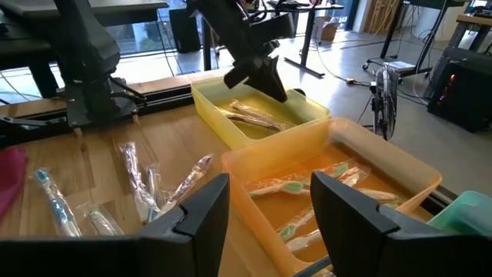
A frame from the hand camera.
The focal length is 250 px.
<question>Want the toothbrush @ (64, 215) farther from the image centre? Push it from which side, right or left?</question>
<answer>Right.</answer>
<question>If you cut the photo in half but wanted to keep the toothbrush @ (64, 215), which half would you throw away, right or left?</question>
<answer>Right.</answer>
